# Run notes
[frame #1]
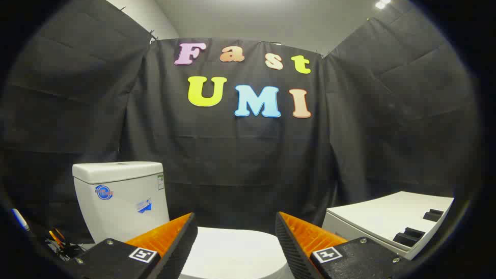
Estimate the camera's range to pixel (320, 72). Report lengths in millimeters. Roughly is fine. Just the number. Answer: 1274
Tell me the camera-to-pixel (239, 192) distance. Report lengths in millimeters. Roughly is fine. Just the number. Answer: 1069
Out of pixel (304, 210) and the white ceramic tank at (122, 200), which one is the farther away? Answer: pixel (304, 210)
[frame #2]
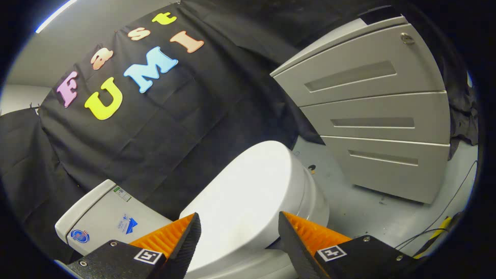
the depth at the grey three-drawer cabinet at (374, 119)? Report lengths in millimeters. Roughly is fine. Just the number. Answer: 262
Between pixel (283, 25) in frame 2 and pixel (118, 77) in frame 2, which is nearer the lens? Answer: pixel (283, 25) in frame 2
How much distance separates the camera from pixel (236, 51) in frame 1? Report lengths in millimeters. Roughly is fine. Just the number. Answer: 1202
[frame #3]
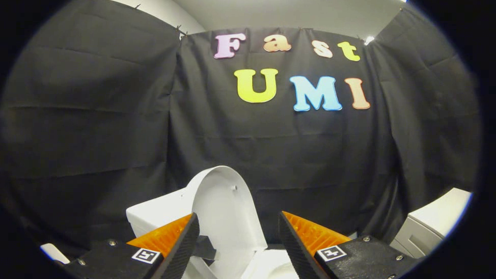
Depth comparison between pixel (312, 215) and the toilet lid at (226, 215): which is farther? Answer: pixel (312, 215)
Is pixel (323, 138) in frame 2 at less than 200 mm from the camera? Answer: no
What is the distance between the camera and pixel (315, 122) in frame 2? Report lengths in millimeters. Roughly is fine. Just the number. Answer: 444
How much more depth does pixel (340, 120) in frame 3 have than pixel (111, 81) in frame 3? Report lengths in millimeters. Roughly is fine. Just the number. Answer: 337
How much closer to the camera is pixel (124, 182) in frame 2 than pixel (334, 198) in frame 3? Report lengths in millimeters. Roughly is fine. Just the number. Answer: 150
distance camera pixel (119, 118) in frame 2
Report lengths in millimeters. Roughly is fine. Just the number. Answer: 803
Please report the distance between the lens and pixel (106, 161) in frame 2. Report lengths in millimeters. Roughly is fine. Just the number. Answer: 750
